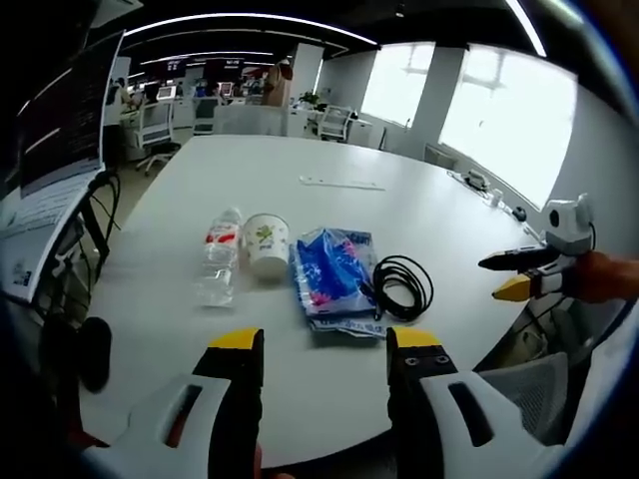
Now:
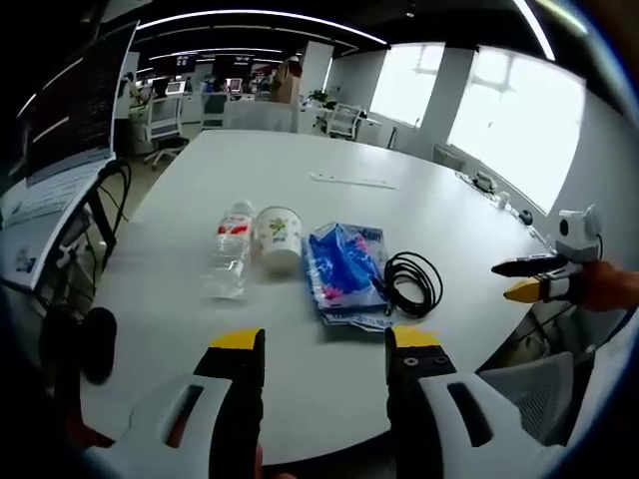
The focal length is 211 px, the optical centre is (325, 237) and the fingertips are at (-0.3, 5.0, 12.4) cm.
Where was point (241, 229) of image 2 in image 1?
[228, 238]
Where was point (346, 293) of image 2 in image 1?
[334, 299]
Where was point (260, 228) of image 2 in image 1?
[247, 235]
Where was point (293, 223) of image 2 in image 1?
[280, 229]
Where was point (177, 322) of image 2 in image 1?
[169, 330]
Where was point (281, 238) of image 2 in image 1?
[267, 245]
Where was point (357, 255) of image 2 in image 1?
[345, 260]
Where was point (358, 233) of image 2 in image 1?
[346, 237]
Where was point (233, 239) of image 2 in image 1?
[220, 247]
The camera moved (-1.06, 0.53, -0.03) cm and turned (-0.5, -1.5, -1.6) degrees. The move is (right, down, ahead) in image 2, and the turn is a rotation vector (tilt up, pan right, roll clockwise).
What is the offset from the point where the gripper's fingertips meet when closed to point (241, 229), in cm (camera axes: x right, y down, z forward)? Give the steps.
Match in image 1: (228, 238)
Lens distortion: small
Corrected for the turn = (228, 238) rotated by (0.5, 1.5, 1.6) degrees = (235, 234)
Shift in x = 235 - 241 = -6 px, too small to triangulate
Estimated depth: about 26.9 cm
Right of the camera: about -11.4 cm
Down from the camera: about -1.0 cm
Offset = (right, down, depth) - fingertips = (-11.4, -1.0, 26.9) - (-0.3, 5.0, 12.4) = (-11.1, -6.0, 14.5) cm
Between the fingers? no
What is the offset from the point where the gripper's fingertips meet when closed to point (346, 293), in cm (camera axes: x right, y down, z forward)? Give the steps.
Match in image 1: (334, 299)
Lens distortion: small
Corrected for the turn = (334, 299) rotated by (0.5, 1.5, 1.6) degrees = (338, 297)
Shift in x = 338 - 346 = -8 px, too small to triangulate
Estimated depth: about 25.4 cm
Right of the camera: about 2.6 cm
Down from the camera: about 7.0 cm
Offset = (right, down, depth) - fingertips = (2.6, 7.0, 25.4) - (-0.3, 5.0, 12.4) = (2.9, 2.0, 13.0) cm
Between the fingers? no
